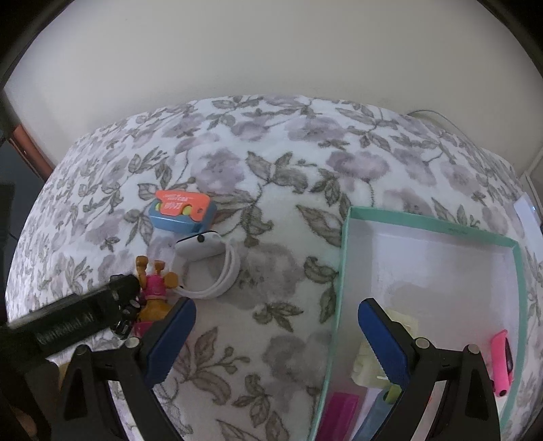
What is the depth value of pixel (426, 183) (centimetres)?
approx. 18.8 cm
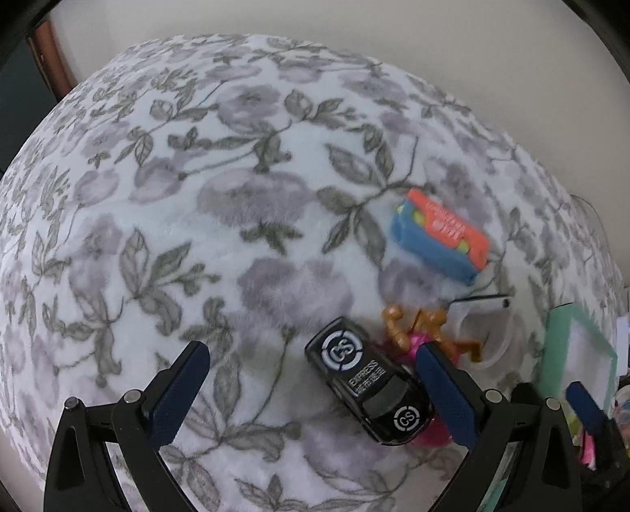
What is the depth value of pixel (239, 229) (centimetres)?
approx. 15.1 cm
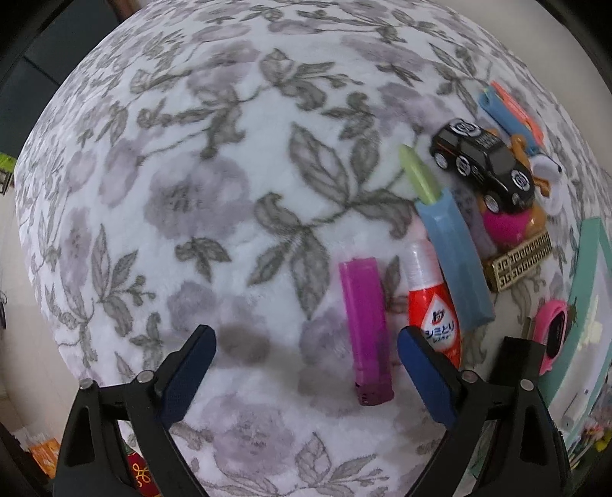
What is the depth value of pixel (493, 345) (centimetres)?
approx. 11.5 cm
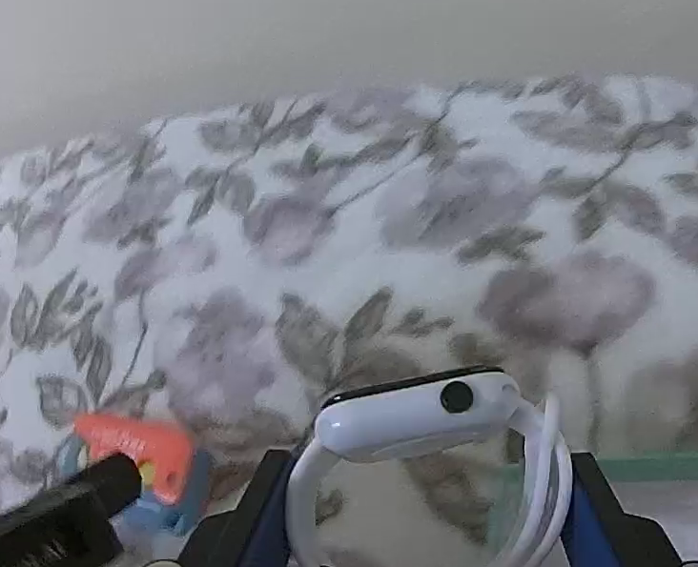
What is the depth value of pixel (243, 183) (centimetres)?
approx. 33.6 cm
